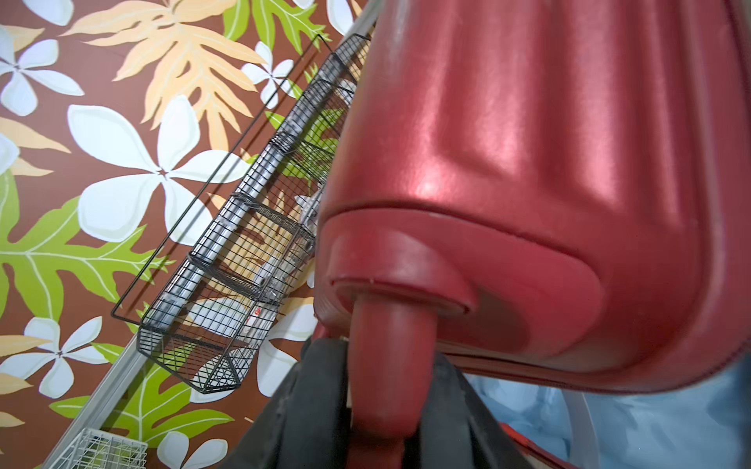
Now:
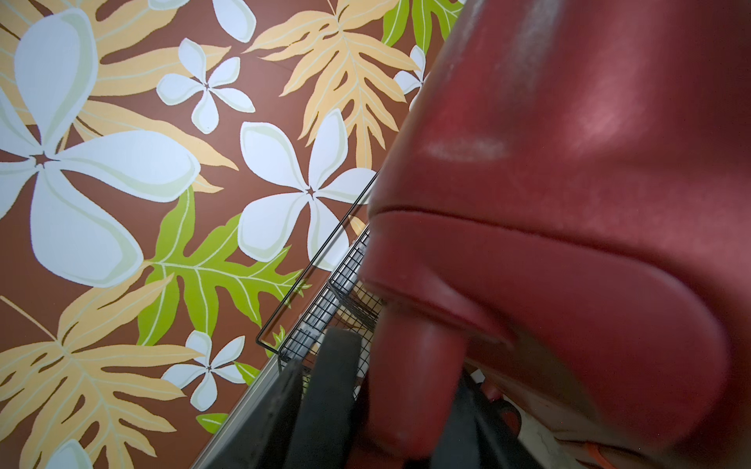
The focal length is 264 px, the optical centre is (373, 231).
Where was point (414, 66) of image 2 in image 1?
[261, 60]
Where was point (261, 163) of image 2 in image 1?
[99, 146]
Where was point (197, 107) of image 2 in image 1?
[7, 88]
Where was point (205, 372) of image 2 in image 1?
[55, 358]
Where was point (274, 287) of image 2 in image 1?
[131, 265]
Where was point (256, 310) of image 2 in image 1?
[113, 289]
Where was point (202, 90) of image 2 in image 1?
[11, 71]
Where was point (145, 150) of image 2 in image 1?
out of view
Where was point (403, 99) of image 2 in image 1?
[253, 88]
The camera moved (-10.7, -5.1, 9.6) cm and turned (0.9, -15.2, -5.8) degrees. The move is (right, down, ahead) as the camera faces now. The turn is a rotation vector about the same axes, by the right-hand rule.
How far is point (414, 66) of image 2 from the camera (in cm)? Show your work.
Match in image 1: (261, 60)
Lens distortion: small, but non-square pixels can throw off triangulation
Estimated depth ≈ 42.0 cm
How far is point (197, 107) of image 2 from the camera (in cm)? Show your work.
Match in image 1: (7, 88)
Lens distortion: small, but non-square pixels can throw off triangulation
Estimated depth ≈ 31.9 cm
